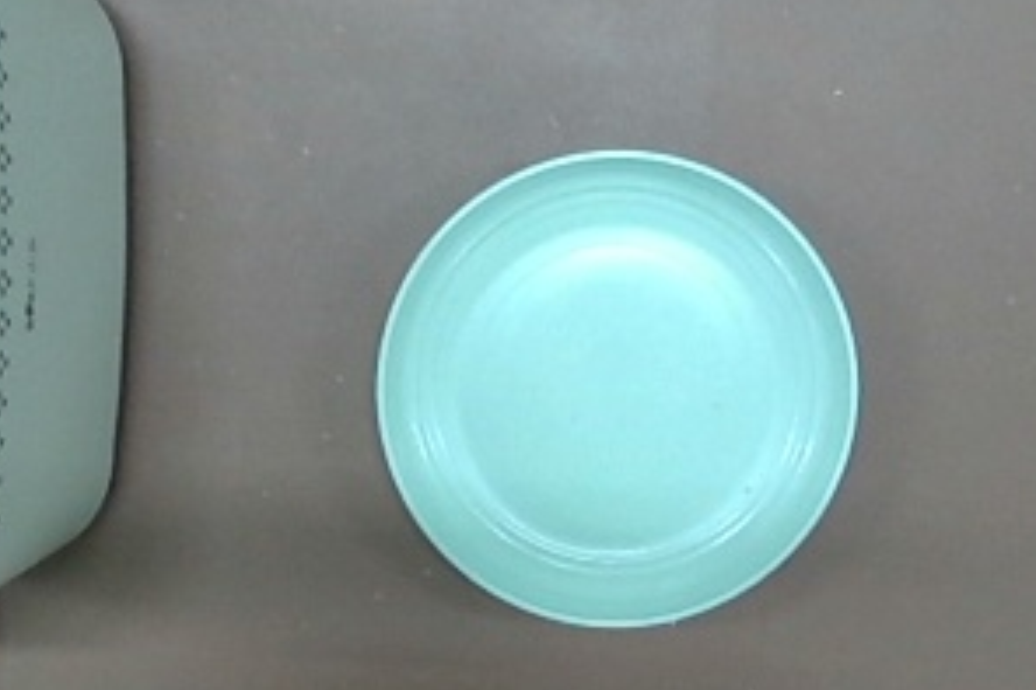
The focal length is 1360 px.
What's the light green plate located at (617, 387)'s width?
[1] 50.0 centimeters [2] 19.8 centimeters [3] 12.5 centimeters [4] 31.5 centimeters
2
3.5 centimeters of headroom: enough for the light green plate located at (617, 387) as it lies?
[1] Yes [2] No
1
